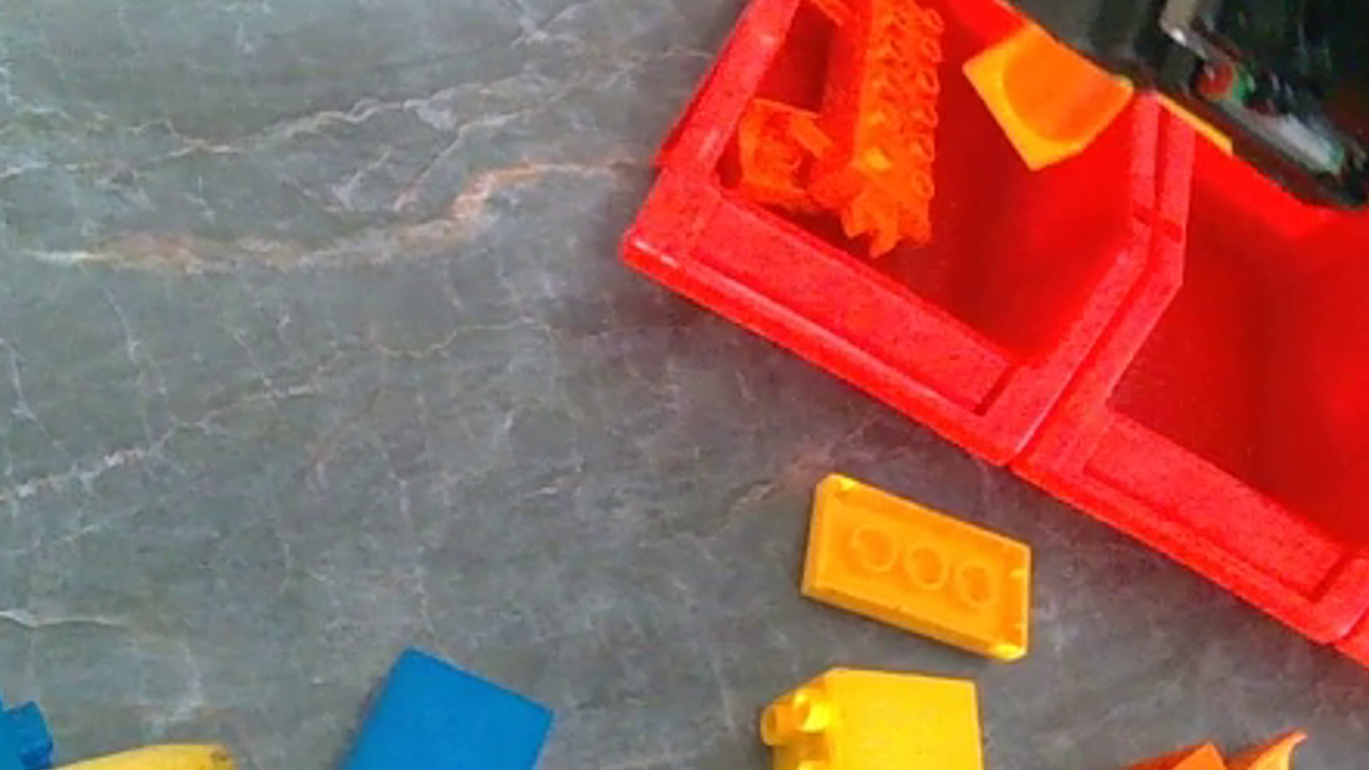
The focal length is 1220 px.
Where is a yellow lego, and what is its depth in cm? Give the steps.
Position in the image: (876, 749)
Edge pixels: (768, 751), (982, 751)
Apparent size = 982 - 768 = 214 px
Real size ≈ 5.0 cm
Depth = focal length × real size / apparent size = 1220 × 5.0 / 214 = 28.5 cm
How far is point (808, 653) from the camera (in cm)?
30.7
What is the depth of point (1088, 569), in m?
0.366
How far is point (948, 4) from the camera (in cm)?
42.2
